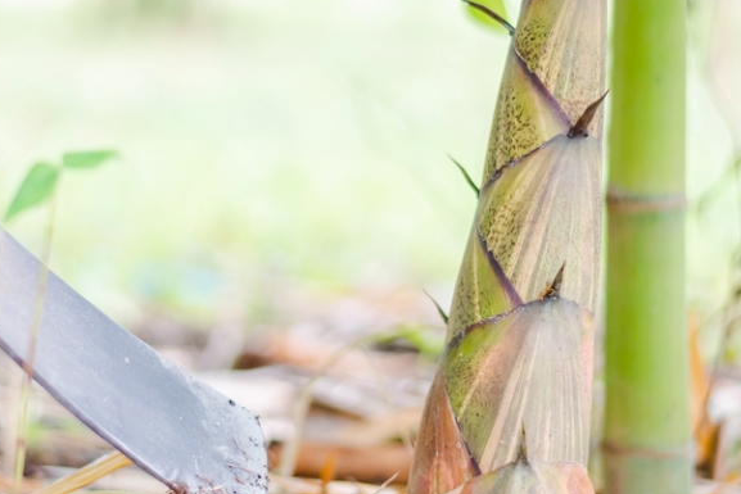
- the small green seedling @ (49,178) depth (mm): 555
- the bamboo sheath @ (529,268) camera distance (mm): 525
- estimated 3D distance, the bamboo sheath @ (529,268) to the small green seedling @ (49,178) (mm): 220
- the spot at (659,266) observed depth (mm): 592
